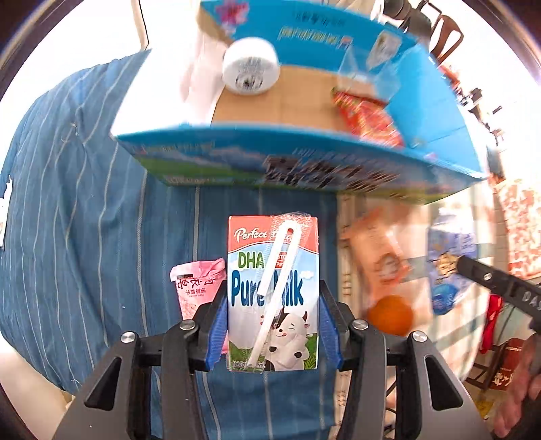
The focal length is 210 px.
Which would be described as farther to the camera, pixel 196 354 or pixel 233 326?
pixel 233 326

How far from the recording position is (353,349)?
0.199 feet

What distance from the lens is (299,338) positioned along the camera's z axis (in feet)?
0.31

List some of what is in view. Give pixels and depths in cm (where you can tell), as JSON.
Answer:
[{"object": "pink packet", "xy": [198, 288]}, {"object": "milk carton", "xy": [273, 271], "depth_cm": 10.0}, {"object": "blue striped cloth", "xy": [85, 237]}, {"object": "peach-coloured packet", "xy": [382, 257]}]

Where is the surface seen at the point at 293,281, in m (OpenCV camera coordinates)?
(0.012, 0.027, 0.101)

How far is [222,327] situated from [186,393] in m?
0.05

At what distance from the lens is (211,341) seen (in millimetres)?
65

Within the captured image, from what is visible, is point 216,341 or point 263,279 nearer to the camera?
point 216,341

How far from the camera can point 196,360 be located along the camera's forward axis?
0.06 m

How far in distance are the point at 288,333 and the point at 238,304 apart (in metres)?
0.03

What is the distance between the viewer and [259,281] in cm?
10.0

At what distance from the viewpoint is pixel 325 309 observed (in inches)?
3.44

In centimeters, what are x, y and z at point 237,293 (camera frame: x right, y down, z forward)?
(-1.6, 3.3, 9.9)

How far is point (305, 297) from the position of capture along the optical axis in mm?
100

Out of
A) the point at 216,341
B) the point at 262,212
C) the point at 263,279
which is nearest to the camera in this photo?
the point at 216,341

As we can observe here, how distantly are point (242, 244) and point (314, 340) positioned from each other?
2.50 inches

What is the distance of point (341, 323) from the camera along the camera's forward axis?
0.240 ft
